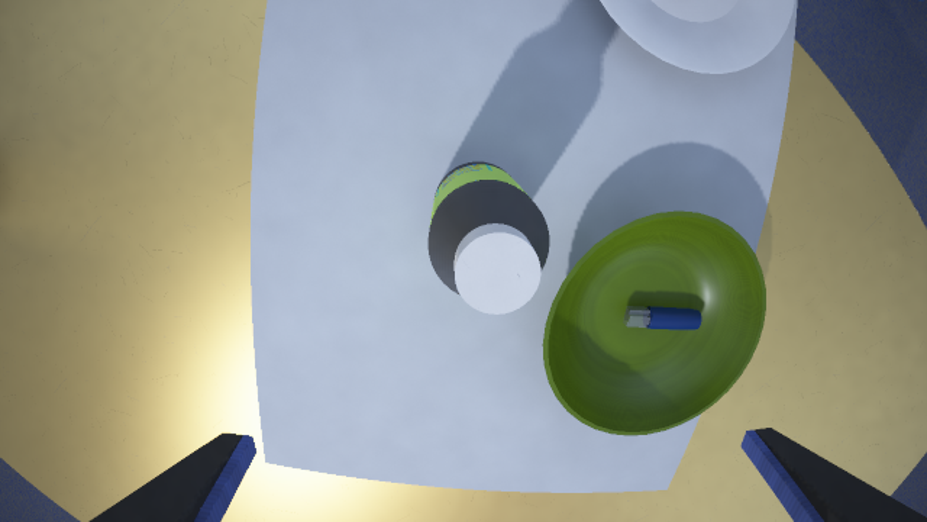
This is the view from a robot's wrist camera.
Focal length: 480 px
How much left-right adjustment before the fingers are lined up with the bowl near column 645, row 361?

12 centimetres right

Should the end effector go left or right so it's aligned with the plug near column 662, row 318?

Right

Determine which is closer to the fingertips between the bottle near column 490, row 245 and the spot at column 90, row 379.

The bottle near column 490, row 245

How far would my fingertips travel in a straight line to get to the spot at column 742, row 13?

About 30 centimetres

